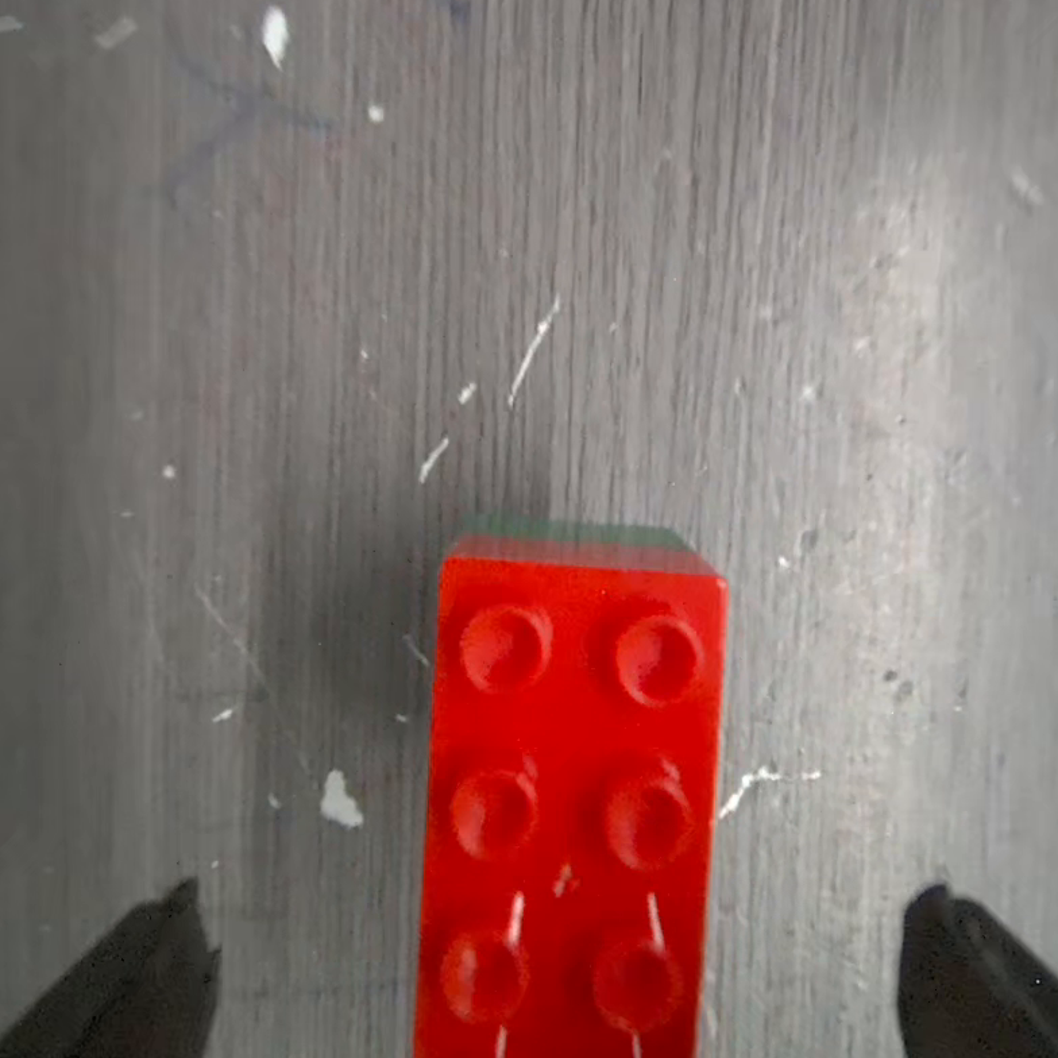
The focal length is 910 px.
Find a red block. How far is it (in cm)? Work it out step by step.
Pixel: (579, 620)
Edge pixels: (427, 846), (709, 862)
Size in pixels = sqrt((709 - 427)**2 + (862 - 846)**2) = 282 px
Actual size ~ 3.0 cm
Distance from the camera = focal length * actual size / size in pixels = 910 * 3.0 / 282 = 9.7 cm
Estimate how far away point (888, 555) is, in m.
0.17
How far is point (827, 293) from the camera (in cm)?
17.2
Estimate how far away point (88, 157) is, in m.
0.17
